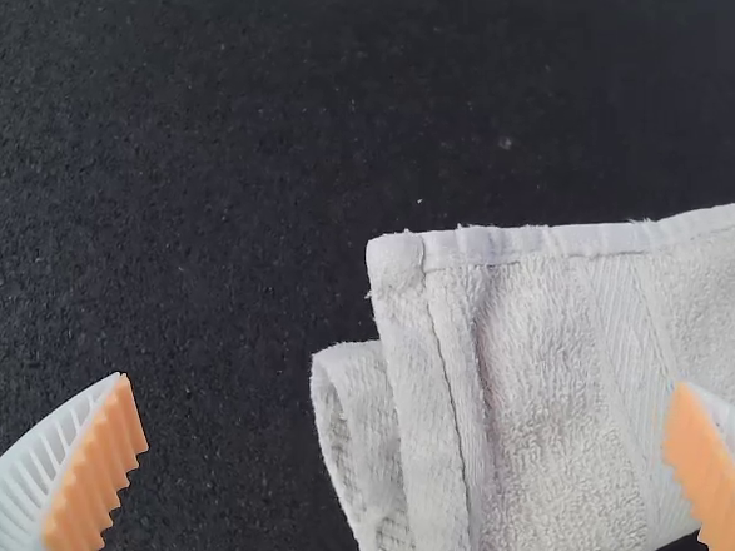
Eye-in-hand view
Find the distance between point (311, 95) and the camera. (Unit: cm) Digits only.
21.0
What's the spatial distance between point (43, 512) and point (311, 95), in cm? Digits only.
16.3
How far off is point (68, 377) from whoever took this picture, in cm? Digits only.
17.9
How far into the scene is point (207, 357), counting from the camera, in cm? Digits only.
18.6
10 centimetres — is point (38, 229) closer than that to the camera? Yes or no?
no
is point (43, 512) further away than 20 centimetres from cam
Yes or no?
no
